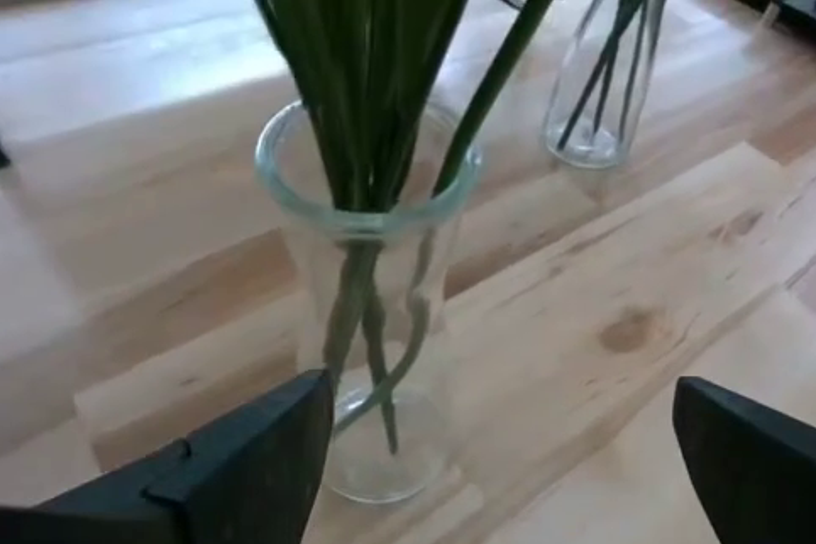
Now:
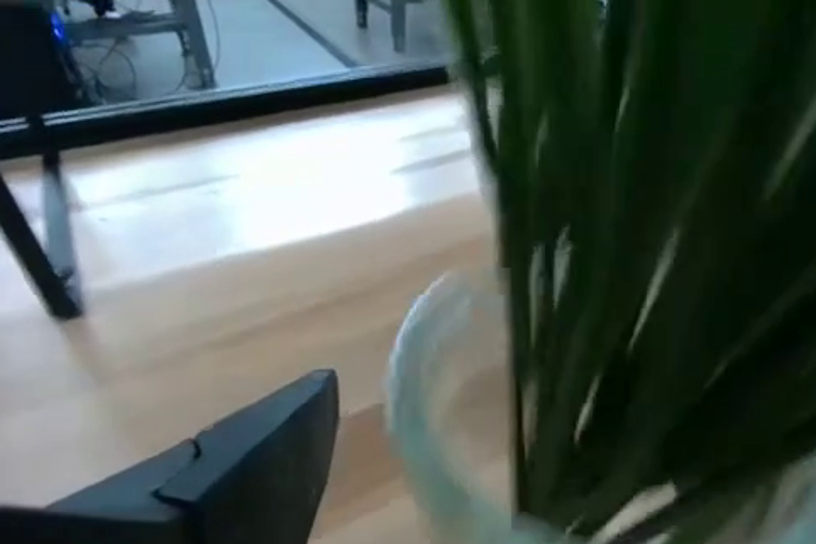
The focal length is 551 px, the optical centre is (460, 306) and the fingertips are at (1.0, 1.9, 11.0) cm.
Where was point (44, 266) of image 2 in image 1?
out of view
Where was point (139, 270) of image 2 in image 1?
[58, 123]
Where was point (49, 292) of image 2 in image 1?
out of view
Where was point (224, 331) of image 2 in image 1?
[148, 174]
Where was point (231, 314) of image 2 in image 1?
[152, 160]
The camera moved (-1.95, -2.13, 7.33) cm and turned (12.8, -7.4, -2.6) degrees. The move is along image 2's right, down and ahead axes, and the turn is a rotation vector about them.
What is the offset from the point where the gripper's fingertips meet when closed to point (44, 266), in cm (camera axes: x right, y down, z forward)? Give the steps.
Match in image 1: out of view, so can't triangulate
Estimated depth ≈ 24.1 cm
Right of the camera ≈ -18.4 cm
Down from the camera ≈ -1.7 cm
Offset = (right, down, depth) - fingertips = (-18.4, -1.7, 24.1) - (1.0, 1.9, 11.0) = (-19.4, -3.6, 13.1) cm
If I closed now, would that point be between the fingertips? no
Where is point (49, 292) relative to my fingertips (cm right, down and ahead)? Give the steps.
Match in image 1: out of view, so can't triangulate
Estimated depth ≈ 25.0 cm
Right of the camera ≈ -18.9 cm
Down from the camera ≈ -0.6 cm
Offset = (right, down, depth) - fingertips = (-18.9, -0.6, 25.0) - (1.0, 1.9, 11.0) = (-19.9, -2.5, 14.0) cm
If I closed now, would that point be between the fingertips? no
